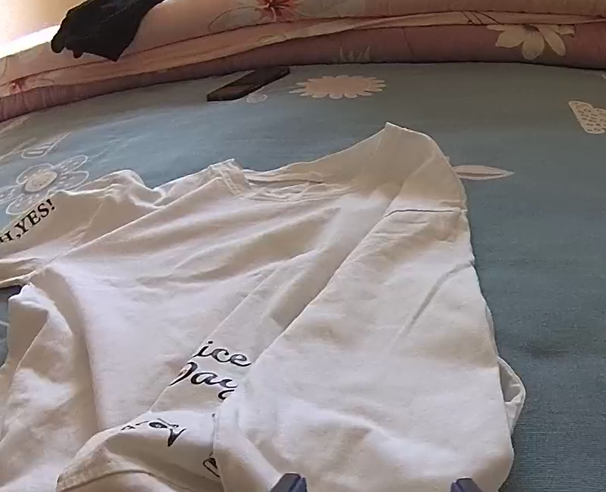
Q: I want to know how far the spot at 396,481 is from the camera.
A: 8.5 inches
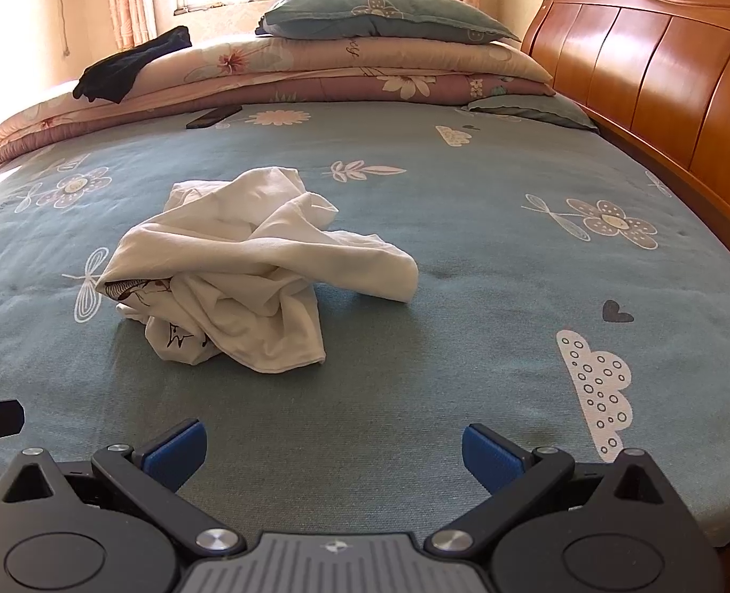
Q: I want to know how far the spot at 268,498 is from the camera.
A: 8.7 inches
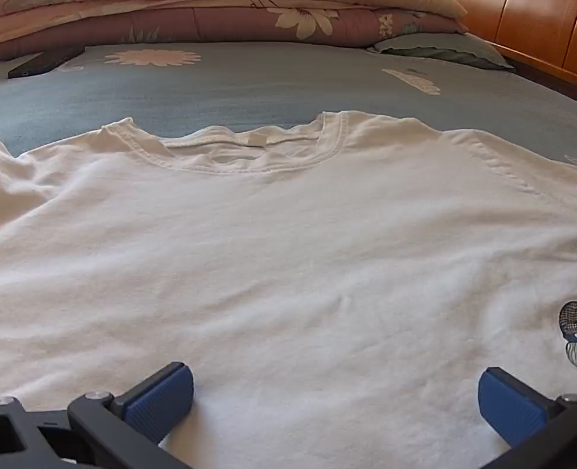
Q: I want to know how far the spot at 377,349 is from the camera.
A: 6.6 inches
